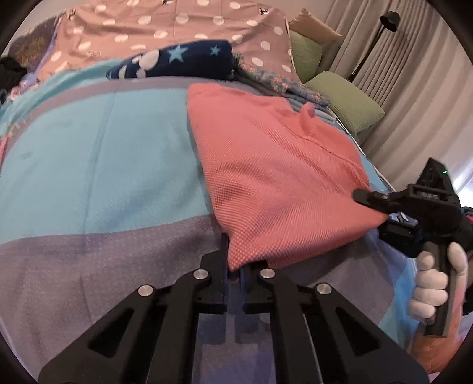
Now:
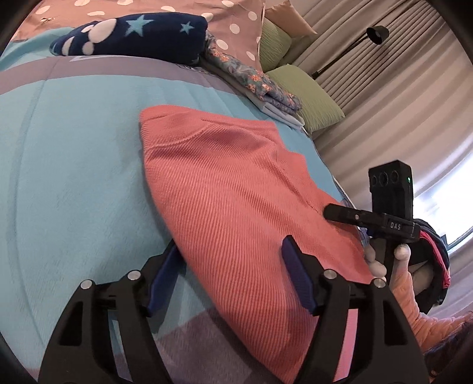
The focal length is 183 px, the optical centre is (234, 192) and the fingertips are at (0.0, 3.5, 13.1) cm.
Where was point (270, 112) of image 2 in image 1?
[294, 106]
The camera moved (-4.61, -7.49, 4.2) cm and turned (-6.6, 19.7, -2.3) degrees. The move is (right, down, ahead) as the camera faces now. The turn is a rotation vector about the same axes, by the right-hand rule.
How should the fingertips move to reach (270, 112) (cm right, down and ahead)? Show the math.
Match in image 1: (294, 106)
Lens distortion: too large to triangulate
Depth by eye ~ 31.2 cm
Right of the camera ~ 6.6 cm
Down from the camera ~ -15.0 cm
Offset = (right, down, depth) - fingertips = (6.6, -15.0, 31.2) - (0.0, 3.5, 13.1) = (6.6, -18.5, 18.1) cm
If I closed now, would that point be between the fingertips? no
